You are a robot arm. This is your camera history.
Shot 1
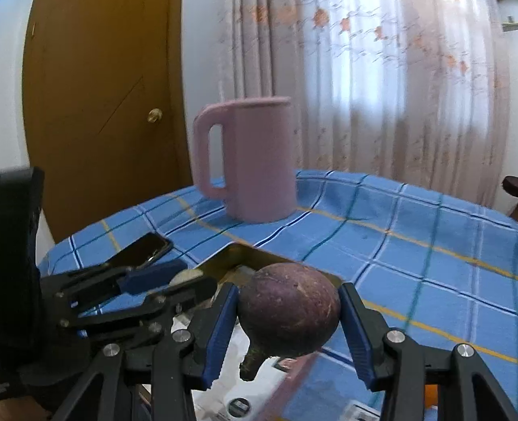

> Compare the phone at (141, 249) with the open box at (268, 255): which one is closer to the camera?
open box
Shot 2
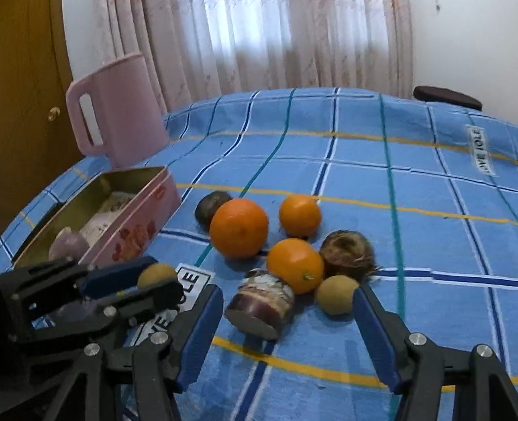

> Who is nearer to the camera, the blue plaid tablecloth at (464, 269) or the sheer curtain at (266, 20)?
blue plaid tablecloth
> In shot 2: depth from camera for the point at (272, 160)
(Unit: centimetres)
32.0
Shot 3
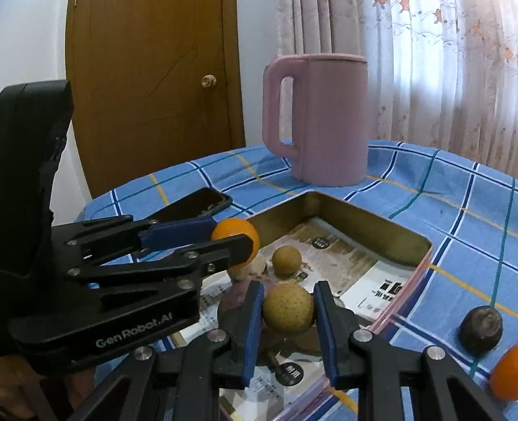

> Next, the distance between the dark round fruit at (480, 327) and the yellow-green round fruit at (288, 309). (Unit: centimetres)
15.3
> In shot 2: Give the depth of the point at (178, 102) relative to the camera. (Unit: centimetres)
100.0
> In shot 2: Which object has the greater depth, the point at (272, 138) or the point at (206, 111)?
point at (206, 111)
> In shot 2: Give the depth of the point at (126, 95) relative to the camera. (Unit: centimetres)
37.4
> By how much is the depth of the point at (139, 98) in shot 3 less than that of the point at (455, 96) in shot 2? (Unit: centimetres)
46.4
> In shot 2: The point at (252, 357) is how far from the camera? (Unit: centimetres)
12.6
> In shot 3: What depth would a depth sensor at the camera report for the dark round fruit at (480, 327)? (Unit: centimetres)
10.8
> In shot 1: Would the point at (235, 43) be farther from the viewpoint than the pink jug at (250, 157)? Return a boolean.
true
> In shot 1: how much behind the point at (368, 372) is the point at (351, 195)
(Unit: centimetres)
37.1
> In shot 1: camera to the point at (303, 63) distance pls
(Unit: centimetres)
92.5
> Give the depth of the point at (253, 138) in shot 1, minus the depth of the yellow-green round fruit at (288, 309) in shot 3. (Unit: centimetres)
28.7
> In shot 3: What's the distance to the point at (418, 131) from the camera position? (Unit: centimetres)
98.0
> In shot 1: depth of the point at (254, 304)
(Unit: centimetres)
9.6
